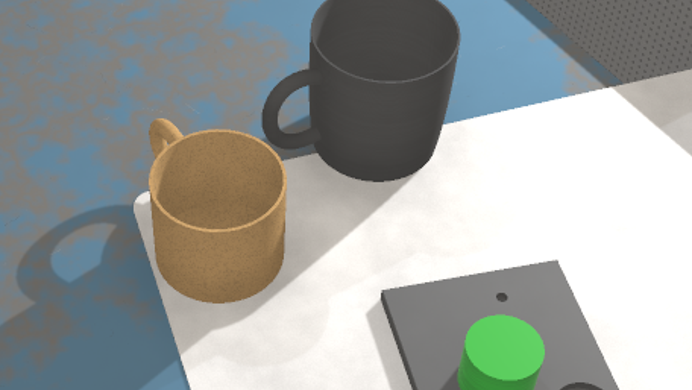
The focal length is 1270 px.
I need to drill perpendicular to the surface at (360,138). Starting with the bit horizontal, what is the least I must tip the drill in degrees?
Around 3 deg.
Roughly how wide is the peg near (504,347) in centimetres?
Around 4.2cm.
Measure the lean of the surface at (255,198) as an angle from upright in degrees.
Around 0 deg.
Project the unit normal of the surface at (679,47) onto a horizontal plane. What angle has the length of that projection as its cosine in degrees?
Around 0 deg.
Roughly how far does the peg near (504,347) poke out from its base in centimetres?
Around 3.2cm.
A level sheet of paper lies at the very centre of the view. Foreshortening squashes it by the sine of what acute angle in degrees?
Around 49 deg.
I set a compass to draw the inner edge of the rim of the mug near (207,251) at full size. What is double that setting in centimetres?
Around 7.4cm.
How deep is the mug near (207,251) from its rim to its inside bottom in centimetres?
Around 6.3cm.
